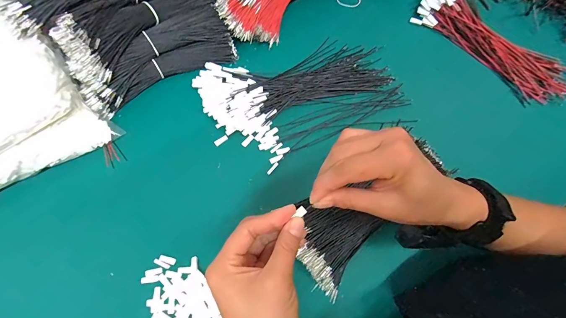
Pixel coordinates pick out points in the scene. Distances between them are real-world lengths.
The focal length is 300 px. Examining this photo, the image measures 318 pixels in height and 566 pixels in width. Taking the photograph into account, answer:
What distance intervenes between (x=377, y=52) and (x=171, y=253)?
42.0 centimetres

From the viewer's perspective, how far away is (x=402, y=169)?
9.14 inches

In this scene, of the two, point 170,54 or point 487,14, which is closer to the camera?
point 170,54

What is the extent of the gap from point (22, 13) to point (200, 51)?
0.708 feet

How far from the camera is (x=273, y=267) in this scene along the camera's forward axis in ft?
0.787

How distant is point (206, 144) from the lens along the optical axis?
43.6cm

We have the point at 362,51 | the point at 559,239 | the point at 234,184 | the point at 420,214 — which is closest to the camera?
the point at 420,214

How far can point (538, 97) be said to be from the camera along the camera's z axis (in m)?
0.465

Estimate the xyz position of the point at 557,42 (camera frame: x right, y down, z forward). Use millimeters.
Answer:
(446, -189, 495)

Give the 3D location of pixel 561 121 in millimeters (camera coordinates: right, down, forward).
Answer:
(419, -57, 463)

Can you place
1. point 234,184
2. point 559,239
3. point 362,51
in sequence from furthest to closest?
point 362,51 > point 234,184 > point 559,239

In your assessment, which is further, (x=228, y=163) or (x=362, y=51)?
(x=362, y=51)

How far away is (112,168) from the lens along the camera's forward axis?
1.399 feet

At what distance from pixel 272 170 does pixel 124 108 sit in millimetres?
246

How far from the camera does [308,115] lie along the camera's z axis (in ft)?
1.460

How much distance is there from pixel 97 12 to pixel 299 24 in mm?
304

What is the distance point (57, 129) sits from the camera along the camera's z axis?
1.286 feet

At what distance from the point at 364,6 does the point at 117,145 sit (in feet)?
1.529

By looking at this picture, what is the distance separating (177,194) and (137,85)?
0.566 feet

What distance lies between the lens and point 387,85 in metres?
0.464

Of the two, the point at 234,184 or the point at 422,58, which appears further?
the point at 422,58

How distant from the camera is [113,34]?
408mm

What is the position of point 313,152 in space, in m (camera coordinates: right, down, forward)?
(0.044, -0.010, 0.436)
